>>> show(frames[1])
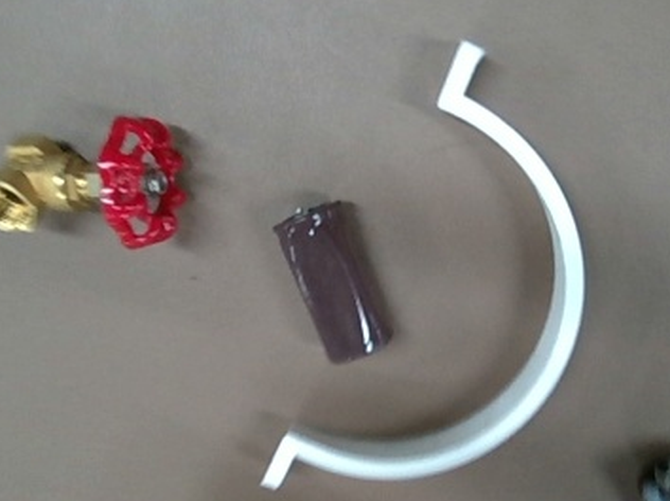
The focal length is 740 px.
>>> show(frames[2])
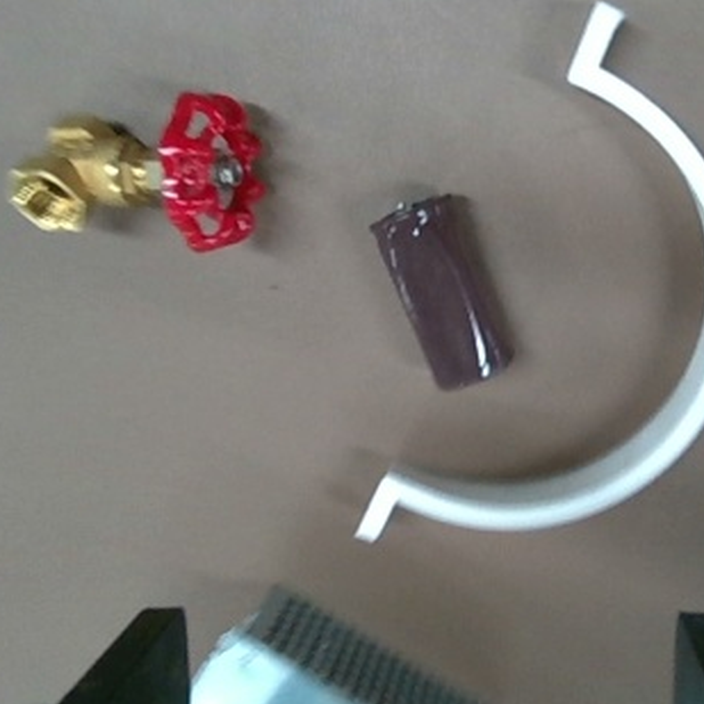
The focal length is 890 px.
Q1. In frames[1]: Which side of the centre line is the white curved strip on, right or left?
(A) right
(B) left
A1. A

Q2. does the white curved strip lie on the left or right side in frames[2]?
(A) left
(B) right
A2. B

